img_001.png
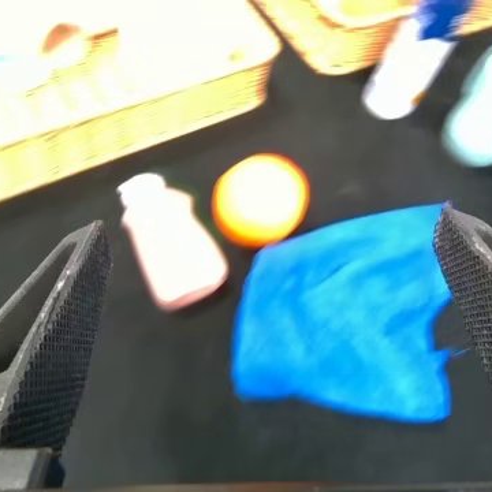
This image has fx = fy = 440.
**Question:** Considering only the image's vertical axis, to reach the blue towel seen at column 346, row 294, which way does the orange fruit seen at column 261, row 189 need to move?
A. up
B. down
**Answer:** B

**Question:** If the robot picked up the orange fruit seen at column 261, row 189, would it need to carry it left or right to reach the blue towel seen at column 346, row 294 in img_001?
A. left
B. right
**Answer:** B

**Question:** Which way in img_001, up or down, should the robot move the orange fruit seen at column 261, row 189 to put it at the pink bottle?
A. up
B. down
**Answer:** B

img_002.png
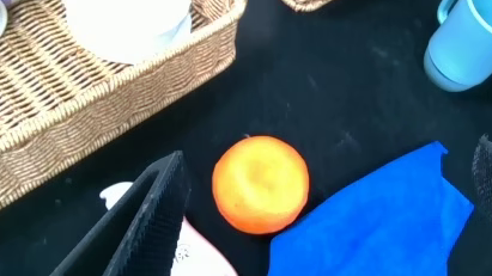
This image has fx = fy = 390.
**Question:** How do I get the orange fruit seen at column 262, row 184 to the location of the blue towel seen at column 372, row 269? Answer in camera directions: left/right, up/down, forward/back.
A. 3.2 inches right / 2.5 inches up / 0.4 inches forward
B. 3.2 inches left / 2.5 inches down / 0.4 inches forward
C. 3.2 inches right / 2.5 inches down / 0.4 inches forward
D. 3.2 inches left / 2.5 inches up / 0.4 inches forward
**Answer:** C

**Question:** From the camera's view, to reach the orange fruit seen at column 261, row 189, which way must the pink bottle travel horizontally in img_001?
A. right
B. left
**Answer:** A

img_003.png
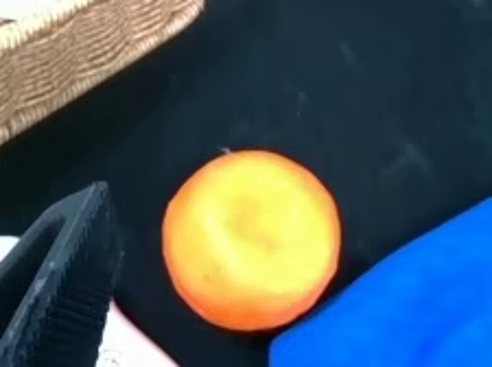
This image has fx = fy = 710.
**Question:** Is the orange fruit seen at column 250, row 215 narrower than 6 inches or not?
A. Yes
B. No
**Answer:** A

